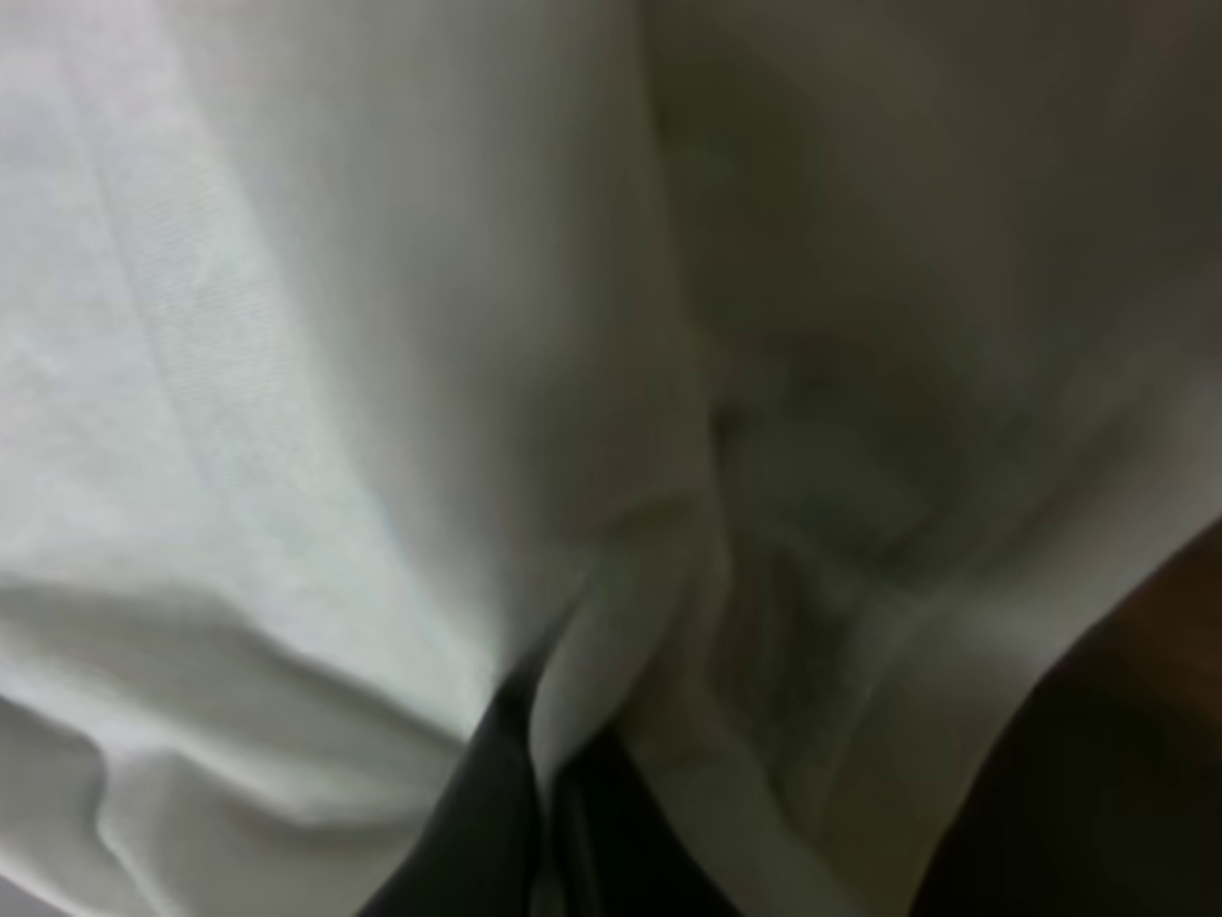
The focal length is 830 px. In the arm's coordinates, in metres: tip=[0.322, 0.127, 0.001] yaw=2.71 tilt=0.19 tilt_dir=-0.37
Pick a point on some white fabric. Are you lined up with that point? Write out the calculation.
White fabric: at (332, 334)
Where the gripper would land: (561, 662)
Error right in the image ≈ -0.028 m
Error up in the image ≈ 0.042 m
Image right, in the arm's axes = (cos(yaw), sin(yaw)) = (cos(2.71), sin(2.71)) = (-0.908, 0.418)
Image up, in the arm's axes = (-sin(yaw), cos(yaw)) = (-0.418, -0.908)
Move = error right × image right + error up × image up = -0.028 × (-0.908, 0.418) + 0.042 × (-0.418, -0.908) = (0.008, -0.050) m
New position = tip + move = (0.322, 0.127) + (0.008, -0.050) = (0.330, 0.077) m
Distance to move = √(0.008² + (-0.050)²) = 0.051 m
Lined up (within 0.02 m)? 0.051 ≥ 0.02, so no
